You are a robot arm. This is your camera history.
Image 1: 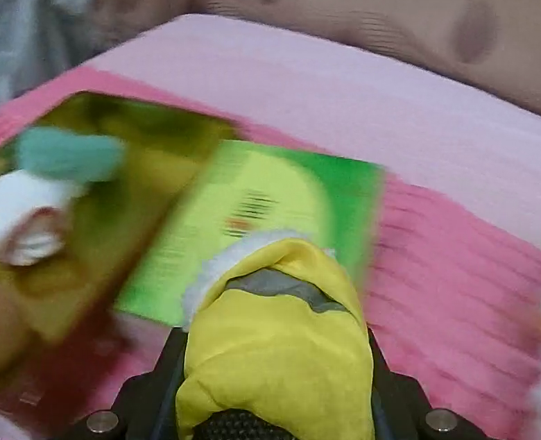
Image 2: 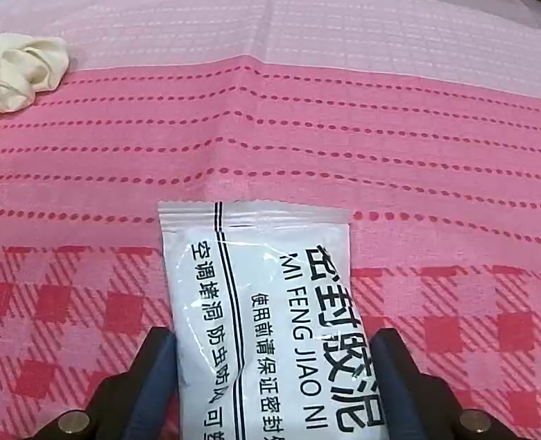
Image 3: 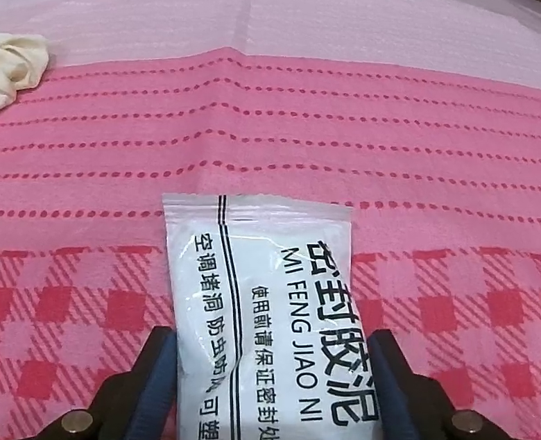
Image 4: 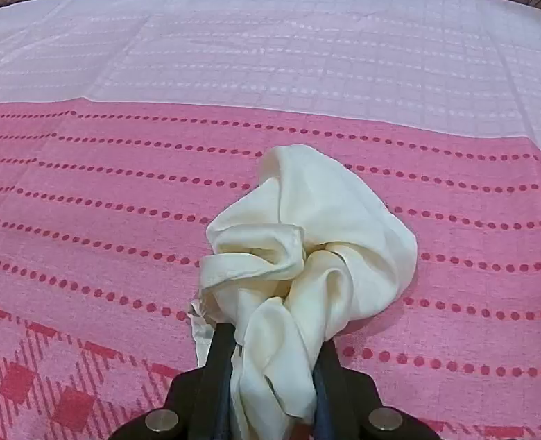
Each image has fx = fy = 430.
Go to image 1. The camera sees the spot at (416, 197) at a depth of 302 mm.
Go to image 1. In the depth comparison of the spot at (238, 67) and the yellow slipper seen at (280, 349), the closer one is the yellow slipper seen at (280, 349).
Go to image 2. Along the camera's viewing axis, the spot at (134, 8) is 286 mm out.
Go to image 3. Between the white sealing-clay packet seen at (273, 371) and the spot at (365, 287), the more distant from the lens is the spot at (365, 287).
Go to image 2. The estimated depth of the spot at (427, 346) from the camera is 121 mm.
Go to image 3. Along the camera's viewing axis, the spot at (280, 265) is 117 mm out.
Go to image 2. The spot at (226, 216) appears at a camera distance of 129 mm.
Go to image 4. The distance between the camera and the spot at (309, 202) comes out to 121 mm.
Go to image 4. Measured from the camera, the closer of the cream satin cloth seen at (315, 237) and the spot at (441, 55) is the cream satin cloth seen at (315, 237).
